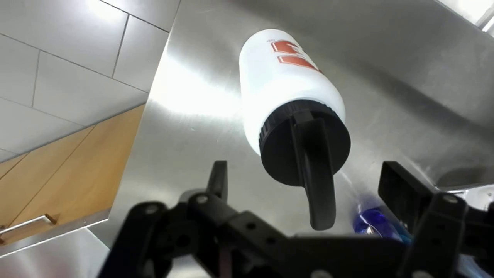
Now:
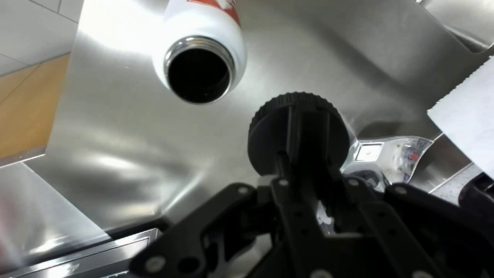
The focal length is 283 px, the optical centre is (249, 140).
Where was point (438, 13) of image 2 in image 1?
out of view
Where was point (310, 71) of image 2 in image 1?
[379, 119]
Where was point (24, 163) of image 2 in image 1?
[88, 228]
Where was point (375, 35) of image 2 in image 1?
[450, 78]
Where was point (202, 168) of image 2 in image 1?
hidden
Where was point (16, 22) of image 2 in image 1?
[77, 91]
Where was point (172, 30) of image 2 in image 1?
[270, 97]
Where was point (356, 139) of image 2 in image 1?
[433, 189]
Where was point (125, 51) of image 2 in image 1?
[191, 114]
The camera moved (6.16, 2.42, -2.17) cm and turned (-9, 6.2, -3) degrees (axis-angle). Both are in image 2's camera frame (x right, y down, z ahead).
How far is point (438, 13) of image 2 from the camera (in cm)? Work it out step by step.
Match in image 1: out of view, so can't triangulate
Depth ≈ 48.4 cm
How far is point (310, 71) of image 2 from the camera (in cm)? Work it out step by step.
Match in image 1: (379, 119)
Lens distortion: small
Without the rotation = (379, 119) rotated by (9, -6.2, 3) degrees = (348, 81)
Parallax in x = 348 - 310 = 38 px
Pixels from centre = 348 - 249 = 99 px
Depth = (focal length * move right - pixels from centre * move ahead) / parallax = (283 * 6.16 - 99 * (-2.17)) / 38 = (1743.28 - (-214.83)) / 38 = 1958.11 / 38 = 51.5 cm
